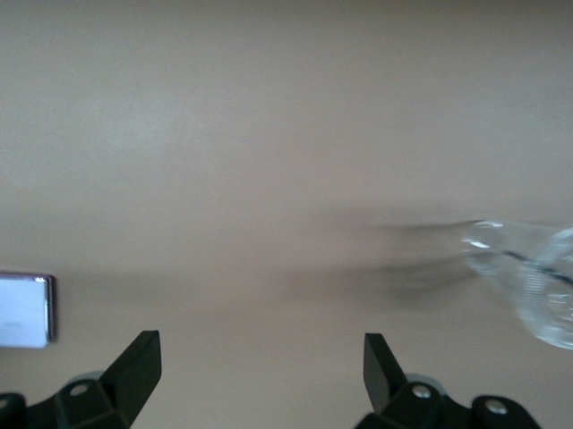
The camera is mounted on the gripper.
Let me know the depth of the phone. I need it in cm.
=> 39.9
how much left or right till im lined up with the phone
I need it in cm. Count right as positive.
=> -29.1
